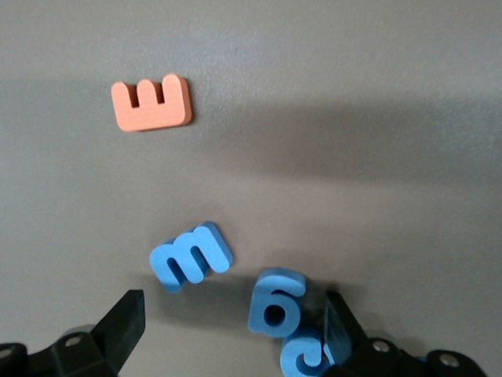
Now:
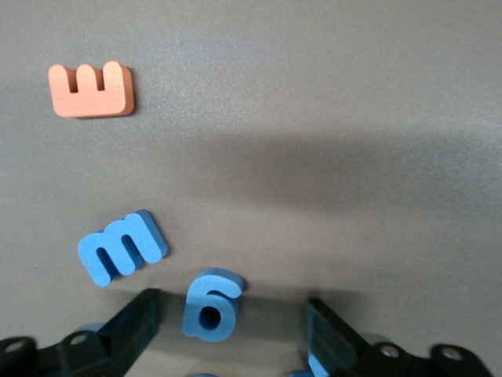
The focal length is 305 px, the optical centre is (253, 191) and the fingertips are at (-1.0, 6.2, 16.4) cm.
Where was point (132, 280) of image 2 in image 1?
[200, 288]
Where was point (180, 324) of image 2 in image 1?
[246, 322]
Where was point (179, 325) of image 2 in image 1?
[245, 323]
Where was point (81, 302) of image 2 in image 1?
[153, 308]
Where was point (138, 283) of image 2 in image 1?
[206, 289]
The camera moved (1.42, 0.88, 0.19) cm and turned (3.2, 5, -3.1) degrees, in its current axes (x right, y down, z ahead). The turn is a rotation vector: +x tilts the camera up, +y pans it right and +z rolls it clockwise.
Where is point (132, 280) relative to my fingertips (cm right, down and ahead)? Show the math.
Match in image 1: (200, 288)
Lens distortion: small
Corrected for the turn = (200, 288) rotated by (-3.2, -5, 3.1) degrees = (165, 305)
Disparity in x = 165 − 132 = 33 px
Pixels from centre = 165 − 253 = -88 px
Depth = (focal length × move right − pixels from centre × move ahead) / disparity = (305 × 1.42 − (-88) × 0.19) / 33 = (433.1 − (-16.72)) / 33 = 449.82 / 33 = 13.6 cm
Right of the camera = (x − centre x) × depth / focal length = (132 − 253) × 13.6 / 305 = -5.4 cm
Down from the camera = (y − centre y) × depth / focal length = (280 − 191) × 13.6 / 305 = 4.0 cm
From the fingertips = (right, down, depth) − fingertips = (-5.4, 4.0, 13.6) − (-1.0, 6.2, 16.4) = (-4.4, -2.2, -2.8) cm
Between the fingers? no
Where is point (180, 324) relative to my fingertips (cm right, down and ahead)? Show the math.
Match in image 1: (246, 322)
Lens distortion: small
Corrected for the turn = (246, 322) rotated by (-3.2, -5, 3.1) degrees = (211, 342)
Disparity in x = 211 − 180 = 31 px
Pixels from centre = 211 − 253 = -42 px
Depth = (focal length × move right − pixels from centre × move ahead) / disparity = (305 × 1.42 − (-42) × 0.19) / 31 = (433.1 − (-7.98)) / 31 = 441.08 / 31 = 14.2 cm
Right of the camera = (x − centre x) × depth / focal length = (180 − 253) × 14.2 / 305 = -3.4 cm
Down from the camera = (y − centre y) × depth / focal length = (324 − 191) × 14.2 / 305 = 6.2 cm
From the fingertips = (right, down, depth) − fingertips = (-3.4, 6.2, 14.2) − (-1.0, 6.2, 16.4) = (-2.4, 0.0, -2.2) cm
Between the fingers? maybe
